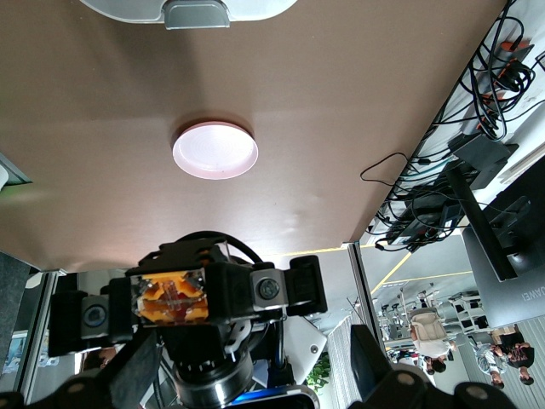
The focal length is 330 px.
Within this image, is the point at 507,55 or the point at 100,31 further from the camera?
the point at 507,55

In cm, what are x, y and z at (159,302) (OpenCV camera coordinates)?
(-5.1, 4.2, 14.6)

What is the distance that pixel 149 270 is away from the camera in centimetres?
15.1

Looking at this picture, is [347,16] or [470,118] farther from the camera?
[470,118]

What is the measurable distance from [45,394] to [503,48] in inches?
62.87

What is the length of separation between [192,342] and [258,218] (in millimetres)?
904

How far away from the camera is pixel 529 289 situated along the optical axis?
0.820 meters

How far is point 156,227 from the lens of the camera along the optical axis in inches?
40.66

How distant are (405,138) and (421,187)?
28.3 centimetres

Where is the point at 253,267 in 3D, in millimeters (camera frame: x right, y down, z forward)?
(-13, 34, 190)

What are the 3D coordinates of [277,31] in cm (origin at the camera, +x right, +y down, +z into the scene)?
(0.3, -27.9, 51.8)

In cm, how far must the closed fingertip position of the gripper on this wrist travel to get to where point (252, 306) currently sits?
1.3

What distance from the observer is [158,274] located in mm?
149

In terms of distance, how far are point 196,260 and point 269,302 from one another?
0.044 metres

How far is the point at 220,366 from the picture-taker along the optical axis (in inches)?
7.16

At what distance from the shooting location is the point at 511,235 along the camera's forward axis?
2.856ft

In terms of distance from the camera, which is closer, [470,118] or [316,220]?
[470,118]

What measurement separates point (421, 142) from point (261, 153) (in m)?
0.402

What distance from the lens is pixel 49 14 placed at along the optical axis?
45.3cm

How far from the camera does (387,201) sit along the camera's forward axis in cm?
107.9

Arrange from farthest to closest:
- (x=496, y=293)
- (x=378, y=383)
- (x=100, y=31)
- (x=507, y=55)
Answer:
(x=496, y=293) → (x=507, y=55) → (x=100, y=31) → (x=378, y=383)

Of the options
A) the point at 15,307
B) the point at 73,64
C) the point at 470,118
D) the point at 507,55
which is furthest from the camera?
the point at 15,307

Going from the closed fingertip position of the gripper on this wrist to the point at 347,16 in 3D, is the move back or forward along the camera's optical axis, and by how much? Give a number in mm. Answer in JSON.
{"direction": "forward", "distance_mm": 346}

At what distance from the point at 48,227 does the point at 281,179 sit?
0.691 meters

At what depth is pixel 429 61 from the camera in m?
0.605

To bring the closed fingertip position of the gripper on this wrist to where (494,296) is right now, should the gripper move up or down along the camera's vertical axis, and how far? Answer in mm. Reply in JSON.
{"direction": "down", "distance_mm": 201}

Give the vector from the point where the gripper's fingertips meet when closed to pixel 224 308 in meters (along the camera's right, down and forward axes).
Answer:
(-0.012, -0.018, -0.018)
